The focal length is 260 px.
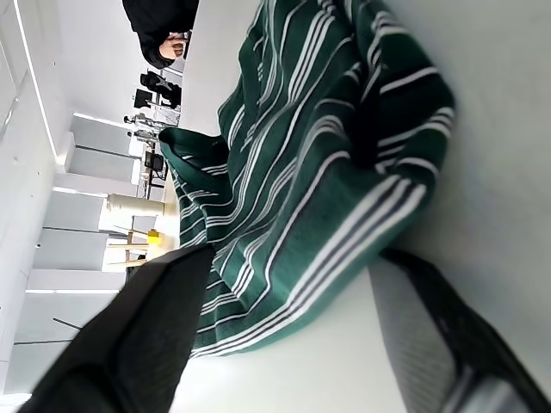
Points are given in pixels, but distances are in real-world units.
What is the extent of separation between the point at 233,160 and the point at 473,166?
6.72 inches

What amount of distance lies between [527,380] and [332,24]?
14.6 cm

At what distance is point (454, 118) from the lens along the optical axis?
88mm

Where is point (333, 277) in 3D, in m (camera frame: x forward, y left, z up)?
(0.092, -0.018, -0.019)

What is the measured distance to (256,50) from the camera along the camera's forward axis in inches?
8.41

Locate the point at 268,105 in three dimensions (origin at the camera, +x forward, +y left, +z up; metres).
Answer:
(0.180, 0.009, 0.082)

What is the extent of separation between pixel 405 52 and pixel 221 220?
159mm

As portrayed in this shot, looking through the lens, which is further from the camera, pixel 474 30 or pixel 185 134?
pixel 185 134

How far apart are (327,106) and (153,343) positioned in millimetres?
97

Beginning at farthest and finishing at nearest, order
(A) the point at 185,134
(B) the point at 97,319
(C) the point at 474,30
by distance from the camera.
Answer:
(A) the point at 185,134
(C) the point at 474,30
(B) the point at 97,319

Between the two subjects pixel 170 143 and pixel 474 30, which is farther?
pixel 170 143

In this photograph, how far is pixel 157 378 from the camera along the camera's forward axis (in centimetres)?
6.5

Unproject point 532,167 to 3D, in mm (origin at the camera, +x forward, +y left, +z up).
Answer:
(71, -69, 16)

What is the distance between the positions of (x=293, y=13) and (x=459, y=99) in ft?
0.371

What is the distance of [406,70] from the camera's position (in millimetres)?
93

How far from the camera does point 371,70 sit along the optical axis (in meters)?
0.100

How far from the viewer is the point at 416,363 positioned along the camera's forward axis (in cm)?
6.6

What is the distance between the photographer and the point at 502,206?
0.249 ft

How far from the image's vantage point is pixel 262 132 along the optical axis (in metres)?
0.172

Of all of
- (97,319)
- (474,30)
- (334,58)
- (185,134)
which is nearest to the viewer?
(97,319)

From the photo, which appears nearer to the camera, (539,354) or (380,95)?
(539,354)

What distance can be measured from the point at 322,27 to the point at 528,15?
0.273ft

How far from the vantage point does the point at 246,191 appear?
0.181 m
